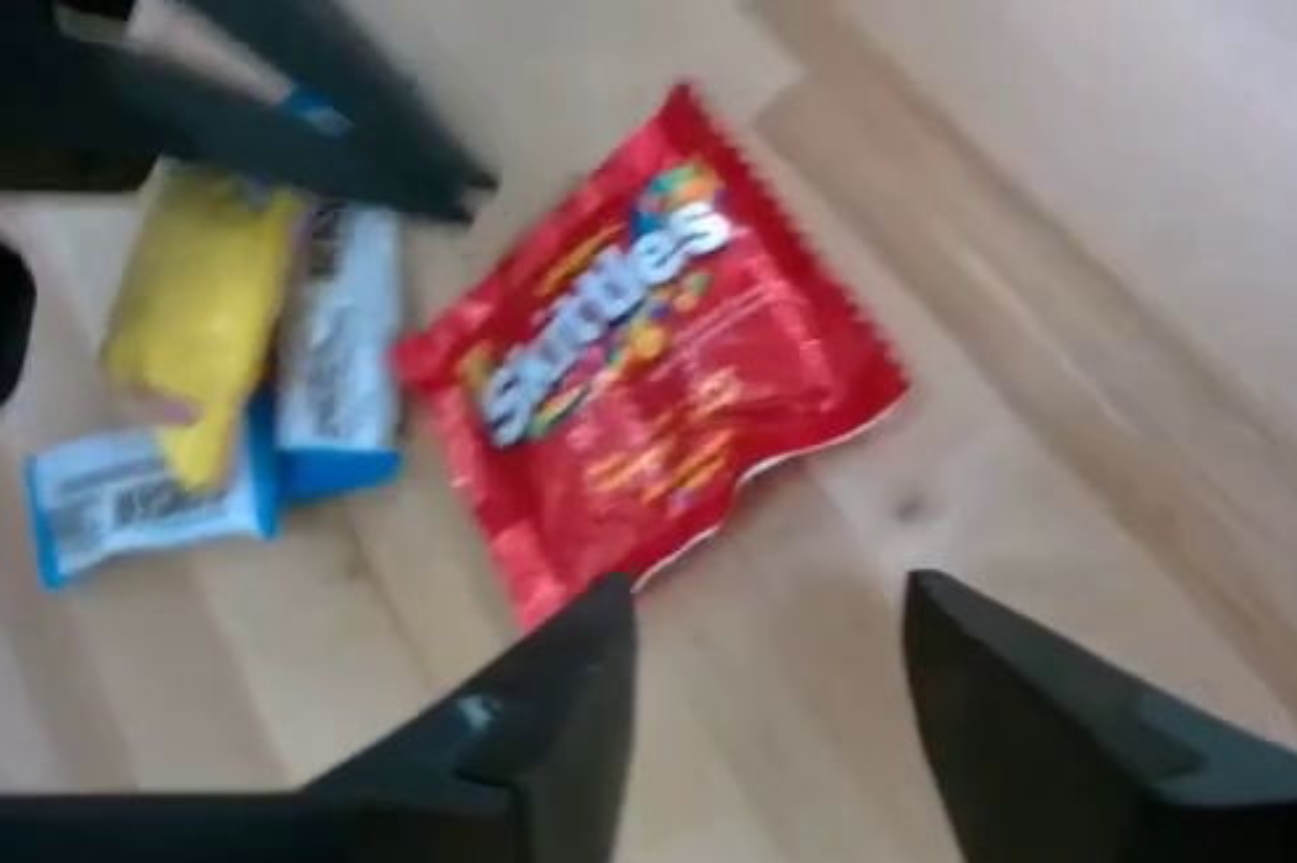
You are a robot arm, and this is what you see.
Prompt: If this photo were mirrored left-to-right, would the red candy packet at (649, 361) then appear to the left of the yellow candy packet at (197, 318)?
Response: yes

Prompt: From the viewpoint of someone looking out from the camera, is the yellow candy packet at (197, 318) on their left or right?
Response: left

